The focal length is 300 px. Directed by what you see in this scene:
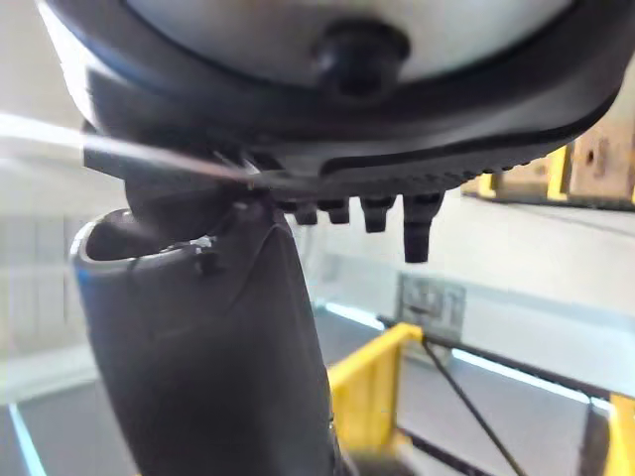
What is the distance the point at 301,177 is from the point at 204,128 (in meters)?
0.021

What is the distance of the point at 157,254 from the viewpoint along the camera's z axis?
2.44 inches

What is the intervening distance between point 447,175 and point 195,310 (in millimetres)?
63

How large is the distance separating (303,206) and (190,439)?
64 mm

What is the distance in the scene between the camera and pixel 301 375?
0.244 ft

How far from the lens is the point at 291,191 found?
0.072m

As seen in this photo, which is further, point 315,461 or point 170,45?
point 315,461

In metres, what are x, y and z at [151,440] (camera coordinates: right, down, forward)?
(-0.036, 0.042, 0.063)

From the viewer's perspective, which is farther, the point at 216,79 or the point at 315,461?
the point at 315,461

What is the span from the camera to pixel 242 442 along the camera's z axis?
0.065 m

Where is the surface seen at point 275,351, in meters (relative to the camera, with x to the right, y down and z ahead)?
(-0.011, 0.025, 0.068)

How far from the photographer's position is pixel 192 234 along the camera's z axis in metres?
0.065

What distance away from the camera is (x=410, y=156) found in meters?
0.061

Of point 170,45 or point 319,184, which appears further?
point 319,184

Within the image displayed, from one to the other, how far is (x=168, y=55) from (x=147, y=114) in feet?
0.038

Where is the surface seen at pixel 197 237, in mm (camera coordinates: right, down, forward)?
(-27, -1, 65)

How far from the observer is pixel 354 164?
2.45 inches

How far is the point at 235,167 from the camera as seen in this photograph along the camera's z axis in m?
0.063

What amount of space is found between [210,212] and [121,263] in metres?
0.020

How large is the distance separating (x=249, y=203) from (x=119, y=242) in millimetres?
31

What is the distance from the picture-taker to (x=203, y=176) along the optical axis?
2.48 inches
